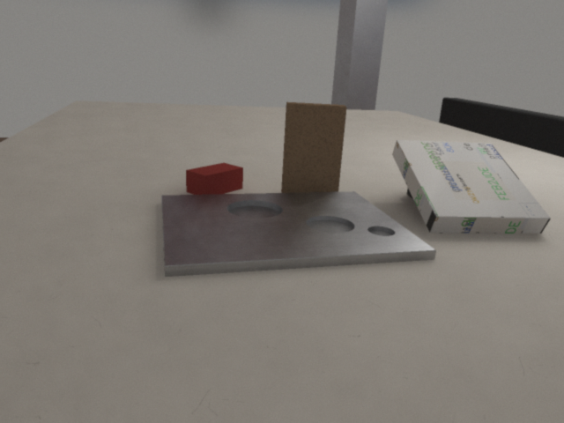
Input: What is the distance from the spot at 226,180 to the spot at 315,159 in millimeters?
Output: ~102 mm
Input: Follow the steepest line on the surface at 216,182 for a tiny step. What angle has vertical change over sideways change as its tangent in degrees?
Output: ~90°
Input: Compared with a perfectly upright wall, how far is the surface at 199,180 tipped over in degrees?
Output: ~0°
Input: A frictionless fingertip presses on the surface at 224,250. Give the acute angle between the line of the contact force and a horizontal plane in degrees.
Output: ~90°
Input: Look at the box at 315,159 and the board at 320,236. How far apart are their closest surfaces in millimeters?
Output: ~4 mm
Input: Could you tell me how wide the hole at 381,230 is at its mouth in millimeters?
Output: ~24 mm
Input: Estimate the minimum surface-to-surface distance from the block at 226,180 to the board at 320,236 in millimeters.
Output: ~12 mm
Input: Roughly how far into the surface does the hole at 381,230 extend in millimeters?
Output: ~4 mm
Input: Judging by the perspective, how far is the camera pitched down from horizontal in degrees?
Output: ~19°
